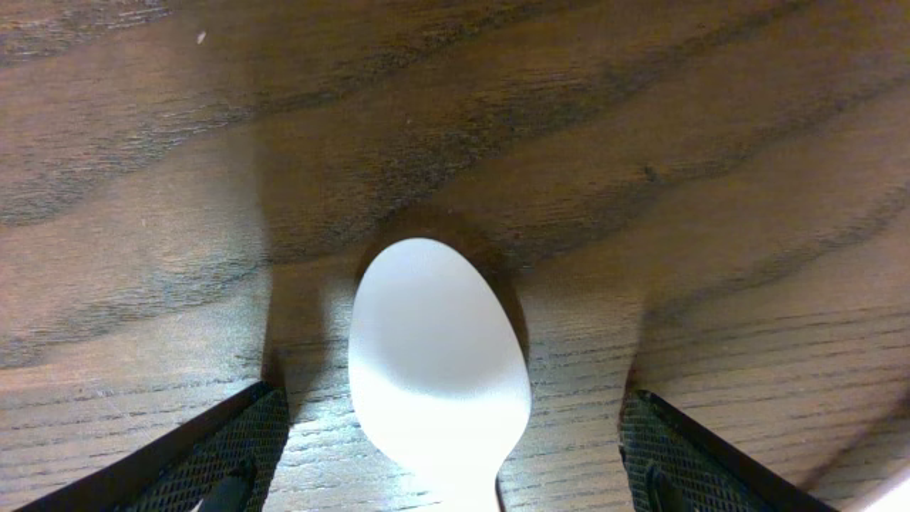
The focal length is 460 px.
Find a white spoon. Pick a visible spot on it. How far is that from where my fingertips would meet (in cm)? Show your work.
Where the fingertips would meet: at (449, 423), depth: about 9.5 cm
White spoon: at (437, 371), depth: about 8.5 cm
Ahead = object depth - fingertip depth = 8.5 - 9.5 = -1.0 cm
Right of the fingertips: about -0.2 cm
Down from the fingertips: about -1.3 cm
Straight-line distance = sqrt(ahead^2 + right^2 + down^2) = sqrt((-1.0)^2 + (-0.2)^2 + (-1.3)^2) = 1.7 cm
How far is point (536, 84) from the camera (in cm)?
7.3
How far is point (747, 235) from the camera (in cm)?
8.3
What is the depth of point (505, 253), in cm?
8.4
